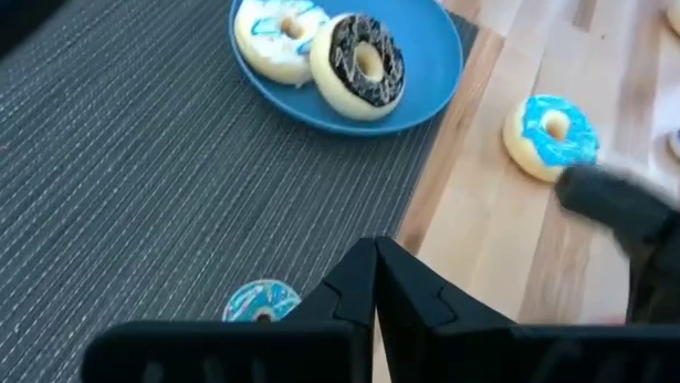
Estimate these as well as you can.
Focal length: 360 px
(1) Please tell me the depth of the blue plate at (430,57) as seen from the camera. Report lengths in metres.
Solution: 0.33
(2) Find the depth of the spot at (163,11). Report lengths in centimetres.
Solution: 31
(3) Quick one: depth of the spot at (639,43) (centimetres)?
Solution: 42
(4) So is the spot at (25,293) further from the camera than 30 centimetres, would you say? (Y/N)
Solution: N
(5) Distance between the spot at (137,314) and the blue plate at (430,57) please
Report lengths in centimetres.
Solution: 31
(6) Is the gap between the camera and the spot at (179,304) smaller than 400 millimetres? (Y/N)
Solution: Y
